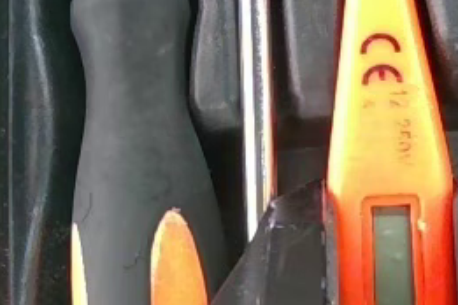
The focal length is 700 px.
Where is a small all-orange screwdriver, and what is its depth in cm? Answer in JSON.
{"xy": [390, 183], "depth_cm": 9.2}
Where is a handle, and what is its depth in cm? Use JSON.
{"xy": [144, 169], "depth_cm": 10.2}
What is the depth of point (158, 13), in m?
0.11
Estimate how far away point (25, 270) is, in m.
0.10
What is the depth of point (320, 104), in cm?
10.3
